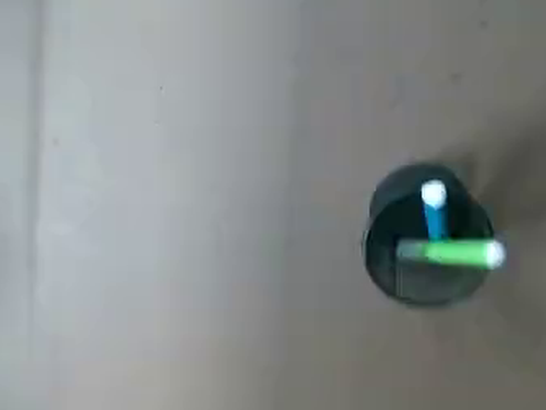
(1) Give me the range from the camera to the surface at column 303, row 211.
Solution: ~54.7cm
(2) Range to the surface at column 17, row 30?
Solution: ~55.0cm
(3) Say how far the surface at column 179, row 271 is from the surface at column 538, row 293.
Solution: ~31.7cm
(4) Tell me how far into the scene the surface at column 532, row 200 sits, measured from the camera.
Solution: ~51.2cm
